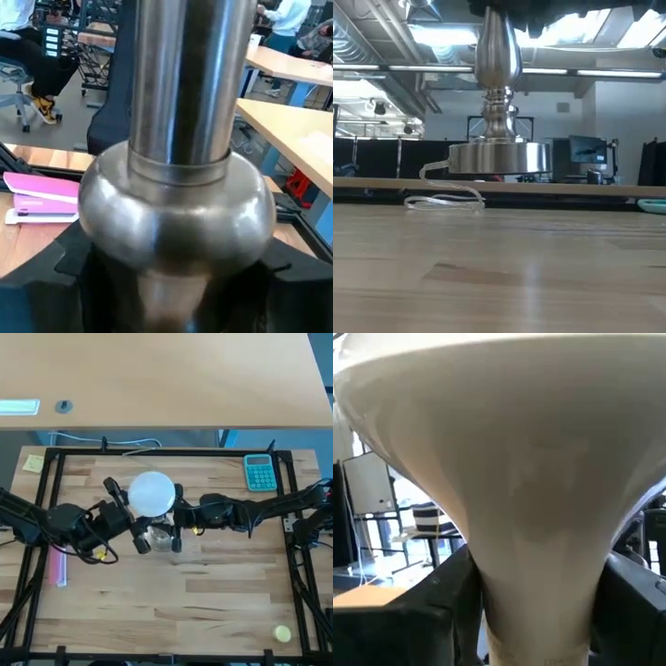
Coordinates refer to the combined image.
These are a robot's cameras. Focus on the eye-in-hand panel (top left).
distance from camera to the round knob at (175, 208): 6.2cm.
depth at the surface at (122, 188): 6.6cm.
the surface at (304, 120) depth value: 105.7cm.
